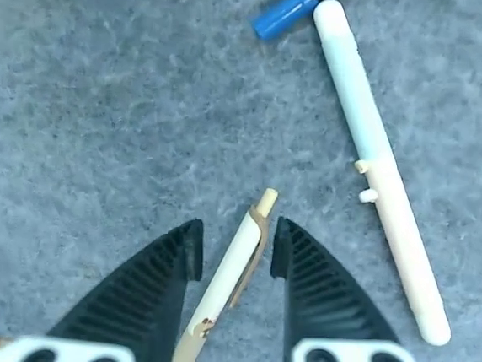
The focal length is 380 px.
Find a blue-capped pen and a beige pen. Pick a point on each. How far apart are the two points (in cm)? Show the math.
Blue-capped pen: at (286, 12), depth ≈ 14.7 cm
Beige pen: at (234, 274), depth ≈ 16.7 cm
Offset across the image ≈ 10.9 cm
Depth offset = 16.7 - 14.7 = 2.0 cm
Straight-line distance = sqrt(offset across the image^2 + depth offset^2) = sqrt(10.9^2 + 2.0^2) = 11.1 cm
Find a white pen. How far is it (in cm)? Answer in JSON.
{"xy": [373, 159], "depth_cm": 14.7}
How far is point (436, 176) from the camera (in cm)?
15.1
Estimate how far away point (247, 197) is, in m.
0.17
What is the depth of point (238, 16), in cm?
15.7
